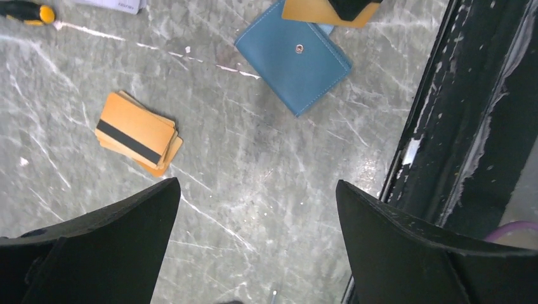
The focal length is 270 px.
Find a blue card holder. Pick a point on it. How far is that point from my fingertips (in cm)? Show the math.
Where the fingertips would meet: at (257, 185), depth: about 14.9 cm
Blue card holder: at (286, 47), depth: about 28.3 cm
Ahead = object depth - fingertip depth = 28.3 - 14.9 = 13.4 cm
Right of the fingertips: about 2.5 cm
Down from the fingertips: about -12.7 cm
Straight-line distance = sqrt(ahead^2 + right^2 + down^2) = sqrt(13.4^2 + 2.5^2 + (-12.7)^2) = 18.6 cm
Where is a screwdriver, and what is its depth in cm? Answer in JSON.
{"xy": [32, 12], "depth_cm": 29.9}
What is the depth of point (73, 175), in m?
0.343
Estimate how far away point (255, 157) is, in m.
0.317
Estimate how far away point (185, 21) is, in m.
0.306
